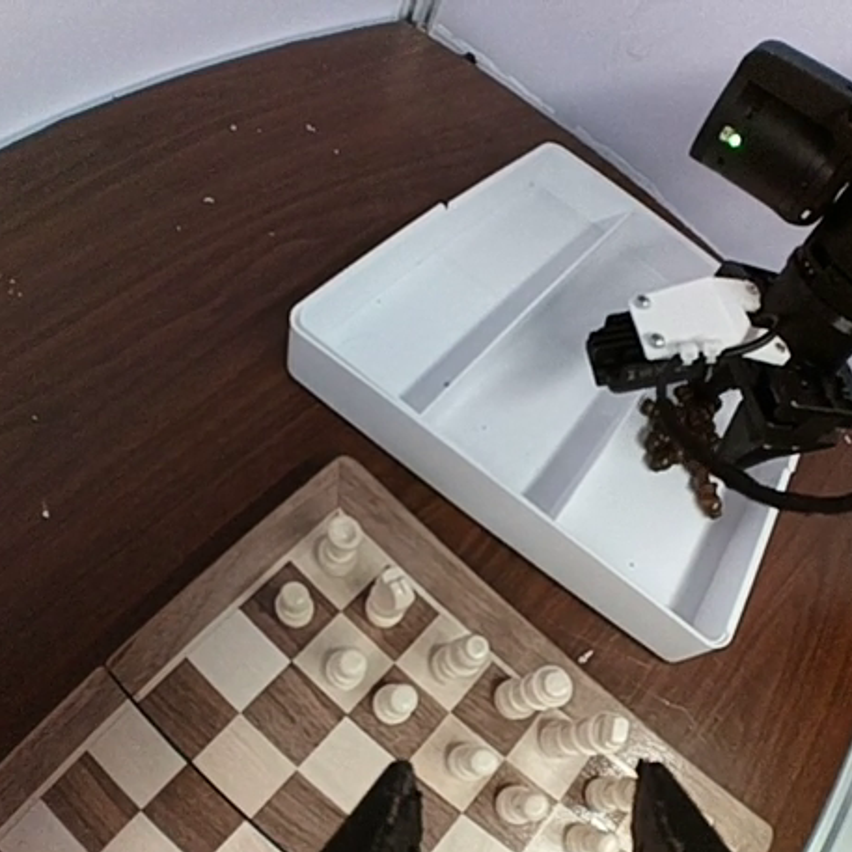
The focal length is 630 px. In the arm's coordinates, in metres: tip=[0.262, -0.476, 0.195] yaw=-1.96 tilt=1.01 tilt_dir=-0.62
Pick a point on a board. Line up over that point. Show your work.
Board: at (217, 782)
Spot straight below the gripper: (379, 795)
Offset right in the picture ≈ -0.067 m
Offset up in the picture ≈ -0.004 m
Picture right, in the arm's axes = (cos(yaw), sin(yaw)) = (cos(-1.96), sin(-1.96)) = (-0.379, -0.925)
Picture up, in the arm's axes = (-sin(yaw), cos(yaw)) = (0.925, -0.379)
Move = offset right * picture right + offset up * picture up = -0.067 * (-0.379, -0.925) + (-0.004) * (0.925, -0.379) = (0.022, 0.063) m
Goal = tip + move = (0.262, -0.476) + (0.022, 0.063) = (0.284, -0.413) m
Length of the move = sqrt(0.022^2 + 0.063^2) = 0.067 m
Lined up before the move (within 0.02 m)? 0.067 >= 0.02, so no
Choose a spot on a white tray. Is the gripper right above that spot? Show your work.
White tray: at (444, 343)
Spot straight below the gripper: (379, 795)
Offset right in the picture ≈ 0.010 m
Offset up in the picture ≈ 0.241 m
Picture right, in the arm's axes = (cos(yaw), sin(yaw)) = (cos(-1.96), sin(-1.96)) = (-0.379, -0.925)
Picture up, in the arm's axes = (-sin(yaw), cos(yaw)) = (0.925, -0.379)
Move = offset right * picture right + offset up * picture up = 0.010 * (-0.379, -0.925) + 0.241 * (0.925, -0.379) = (0.219, -0.101) m
Goal = tip + move = (0.262, -0.476) + (0.219, -0.101) = (0.481, -0.577) m
Length of the move = sqrt(0.219^2 + (-0.101)^2) = 0.241 m
Lined up (within 0.02 m)? 0.241 >= 0.02, so no
